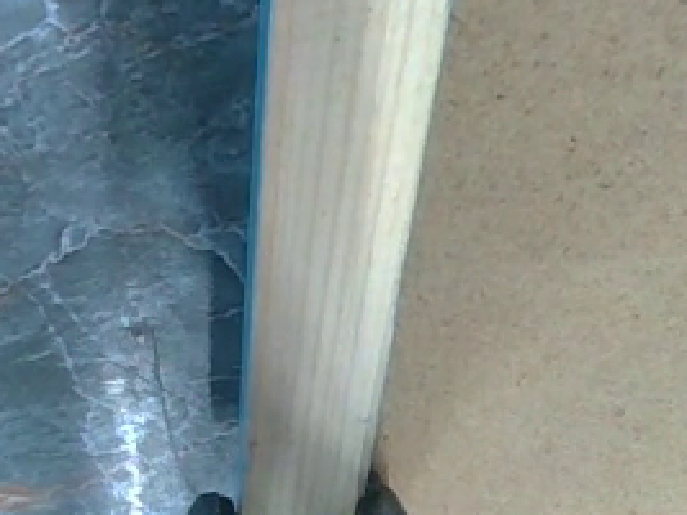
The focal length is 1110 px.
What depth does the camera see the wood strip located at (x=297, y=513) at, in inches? 5.5
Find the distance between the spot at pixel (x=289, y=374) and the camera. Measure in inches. 5.0
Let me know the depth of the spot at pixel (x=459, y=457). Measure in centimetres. 15.4
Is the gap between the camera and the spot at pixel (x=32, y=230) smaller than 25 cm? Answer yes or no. Yes
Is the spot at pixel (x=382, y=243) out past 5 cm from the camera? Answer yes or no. Yes
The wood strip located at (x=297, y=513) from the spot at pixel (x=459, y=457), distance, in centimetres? 2.6
